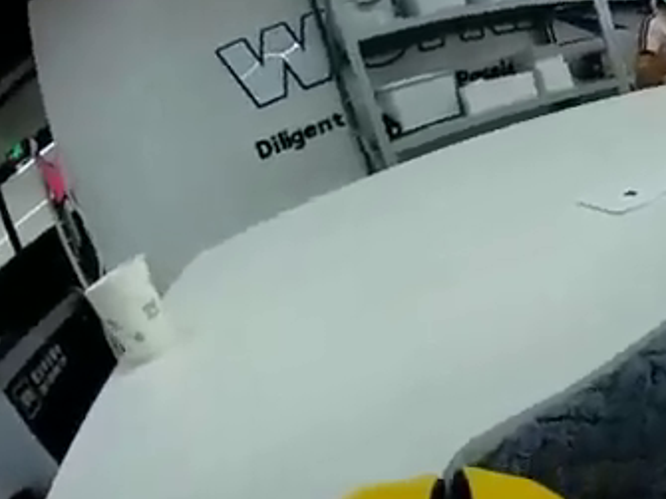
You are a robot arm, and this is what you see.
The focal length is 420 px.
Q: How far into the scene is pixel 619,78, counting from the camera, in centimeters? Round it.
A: about 186 centimeters
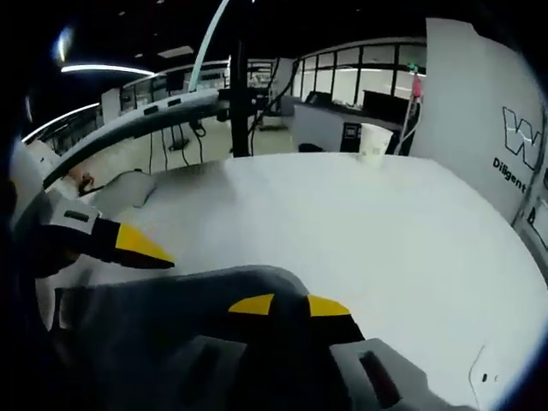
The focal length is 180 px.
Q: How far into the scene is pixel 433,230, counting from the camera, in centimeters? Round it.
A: about 19 centimeters
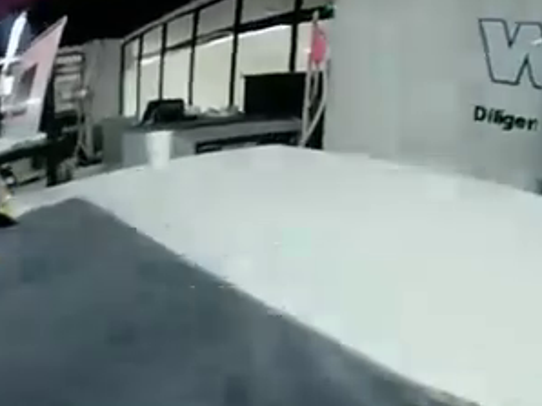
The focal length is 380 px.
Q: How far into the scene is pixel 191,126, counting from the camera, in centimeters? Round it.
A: about 252 centimeters
